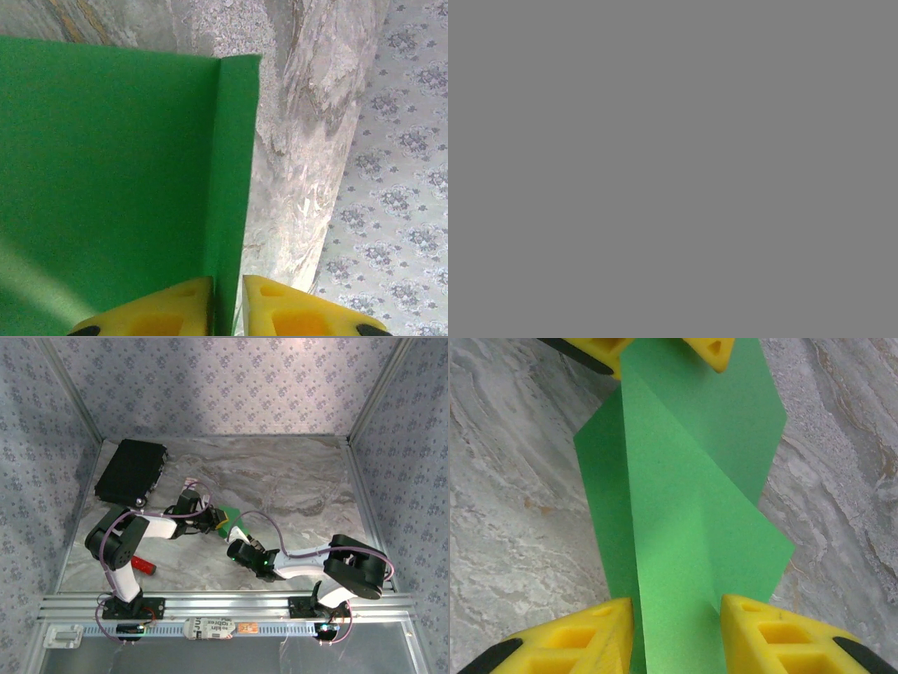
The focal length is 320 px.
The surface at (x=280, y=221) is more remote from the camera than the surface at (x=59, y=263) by 204mm.
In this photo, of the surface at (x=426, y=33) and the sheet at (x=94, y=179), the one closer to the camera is the sheet at (x=94, y=179).
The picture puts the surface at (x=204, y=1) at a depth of 121mm.
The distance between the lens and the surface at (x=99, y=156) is 94mm.
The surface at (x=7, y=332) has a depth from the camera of 85mm.
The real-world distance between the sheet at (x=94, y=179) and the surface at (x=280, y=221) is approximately 226mm.
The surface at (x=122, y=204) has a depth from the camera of 105mm.
